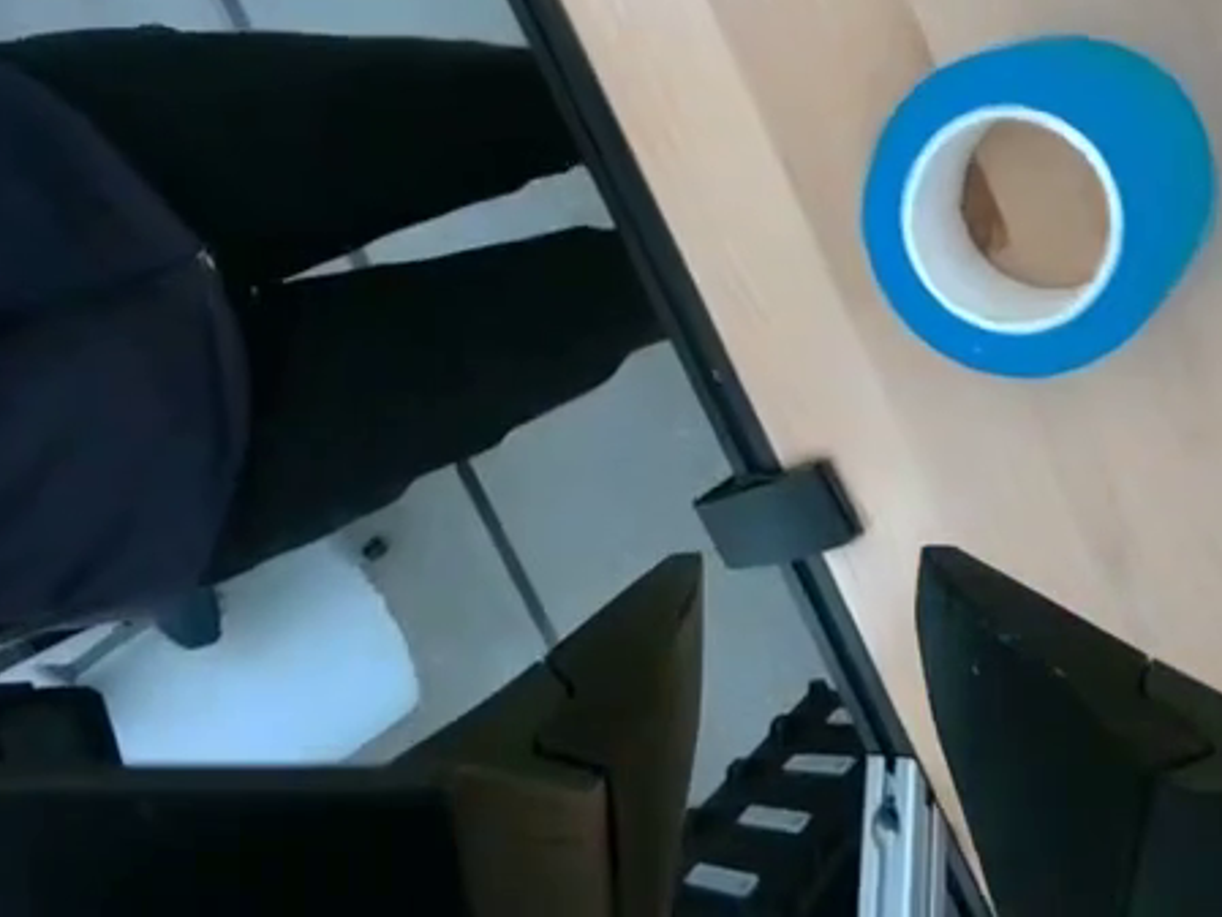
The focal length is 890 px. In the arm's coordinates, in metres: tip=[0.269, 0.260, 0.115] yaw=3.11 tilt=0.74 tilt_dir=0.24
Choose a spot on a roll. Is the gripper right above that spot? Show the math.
Roll: at (1073, 85)
Spot straight below the gripper: (1068, 368)
Error right in the picture ≈ -0.011 m
Error up in the picture ≈ 0.048 m
Picture right, in the arm's axes = (cos(yaw), sin(yaw)) = (cos(3.11), sin(3.11)) = (-1.000, 0.032)
Picture up, in the arm's axes = (-sin(yaw), cos(yaw)) = (-0.032, -1.000)
Move = error right * picture right + error up * picture up = -0.011 * (-1.000, 0.032) + 0.048 * (-0.032, -1.000) = (0.009, -0.048) m
Goal = tip + move = (0.269, 0.260) + (0.009, -0.048) = (0.278, 0.212) m
Distance to move = sqrt(0.009^2 + (-0.048)^2) = 0.049 m
Lined up (within 0.02 m)? 0.049 >= 0.02, so no
